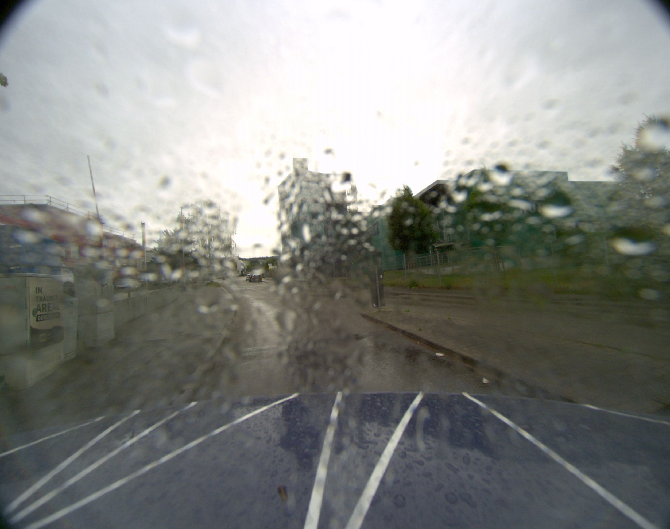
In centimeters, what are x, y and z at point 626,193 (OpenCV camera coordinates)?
(1320, -321, 1075)

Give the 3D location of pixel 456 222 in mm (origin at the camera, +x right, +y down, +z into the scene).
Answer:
(12051, -4111, 23850)

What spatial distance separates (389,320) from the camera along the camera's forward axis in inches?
273

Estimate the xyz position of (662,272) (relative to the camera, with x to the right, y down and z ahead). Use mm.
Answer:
(11982, 285, 8578)

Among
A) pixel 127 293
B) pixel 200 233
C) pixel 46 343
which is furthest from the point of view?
pixel 200 233

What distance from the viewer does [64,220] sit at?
28472mm

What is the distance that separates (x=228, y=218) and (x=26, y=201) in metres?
20.1

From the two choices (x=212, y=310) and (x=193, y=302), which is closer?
(x=212, y=310)

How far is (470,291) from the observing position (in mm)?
12408

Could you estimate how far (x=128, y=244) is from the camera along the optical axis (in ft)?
151

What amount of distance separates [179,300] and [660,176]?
24724 millimetres

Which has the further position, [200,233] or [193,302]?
[200,233]

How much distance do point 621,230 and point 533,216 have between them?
8.42 meters

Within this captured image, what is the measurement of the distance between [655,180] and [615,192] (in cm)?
144

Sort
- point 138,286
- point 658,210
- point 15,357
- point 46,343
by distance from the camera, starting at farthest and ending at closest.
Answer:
point 658,210, point 138,286, point 46,343, point 15,357

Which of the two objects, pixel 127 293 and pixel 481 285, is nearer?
pixel 127 293

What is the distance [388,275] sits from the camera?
21.3 metres

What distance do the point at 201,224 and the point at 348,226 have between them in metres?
24.2

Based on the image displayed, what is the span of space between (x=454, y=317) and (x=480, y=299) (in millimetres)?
3527

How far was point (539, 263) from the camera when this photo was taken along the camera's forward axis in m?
17.5

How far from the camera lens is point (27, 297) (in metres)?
3.23

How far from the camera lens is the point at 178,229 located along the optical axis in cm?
3707

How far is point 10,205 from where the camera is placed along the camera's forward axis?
26.0 metres
